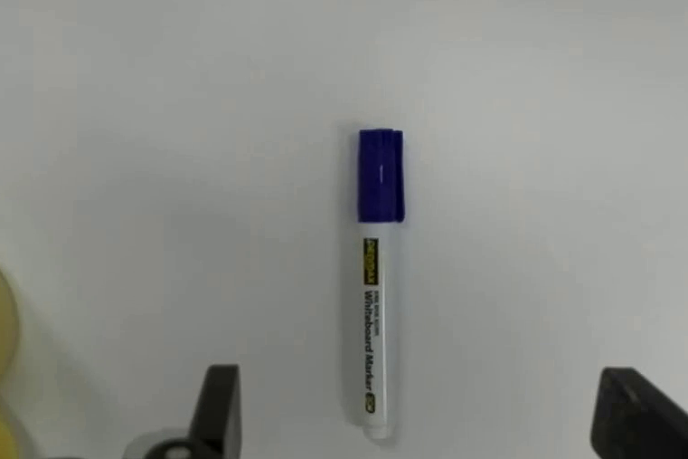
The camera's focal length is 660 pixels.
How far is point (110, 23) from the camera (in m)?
0.267
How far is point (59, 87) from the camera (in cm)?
27.1
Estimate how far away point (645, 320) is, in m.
0.295
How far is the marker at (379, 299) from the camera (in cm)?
28.0
